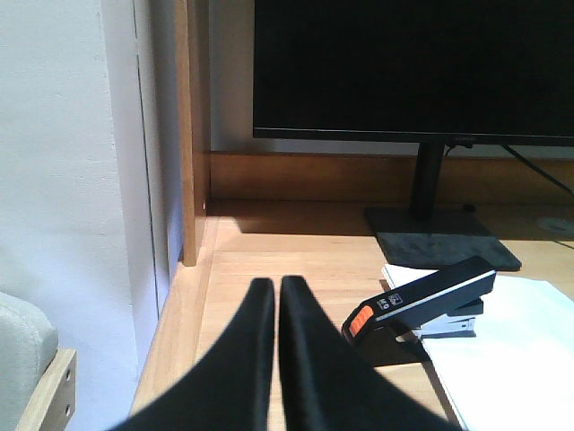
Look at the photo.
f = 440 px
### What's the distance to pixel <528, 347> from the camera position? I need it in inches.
16.1 in

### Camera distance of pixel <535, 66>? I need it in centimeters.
53.3 cm

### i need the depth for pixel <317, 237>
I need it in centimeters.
61.8 cm

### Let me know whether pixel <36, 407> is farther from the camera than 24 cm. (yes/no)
yes

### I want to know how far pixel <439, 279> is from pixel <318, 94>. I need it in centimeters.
26.5 cm

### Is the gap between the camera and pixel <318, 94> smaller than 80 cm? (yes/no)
yes

